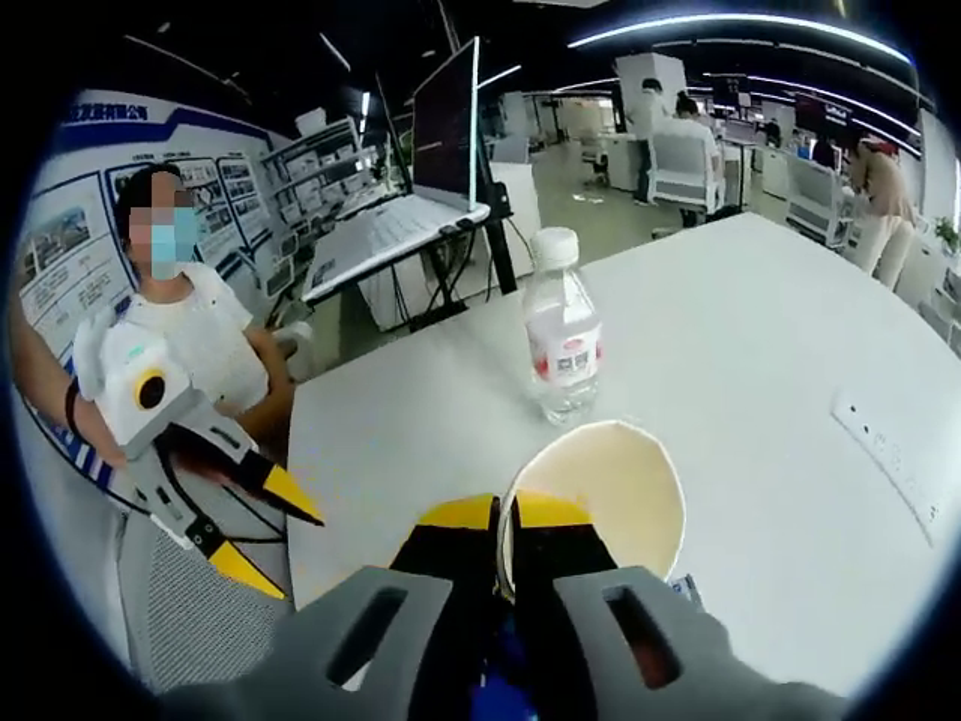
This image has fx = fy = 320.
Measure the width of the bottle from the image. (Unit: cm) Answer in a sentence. The true width of the bottle is 5.2 cm.
